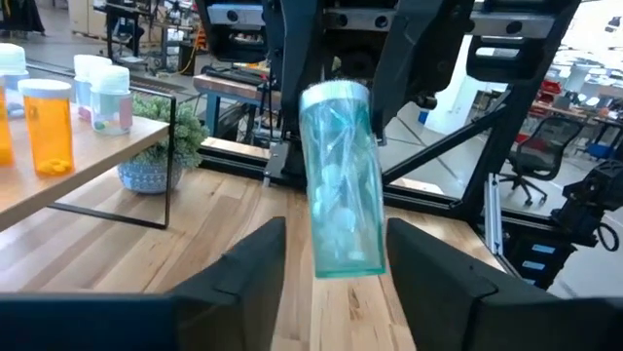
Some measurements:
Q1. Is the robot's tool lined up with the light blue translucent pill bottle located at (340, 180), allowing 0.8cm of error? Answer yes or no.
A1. no

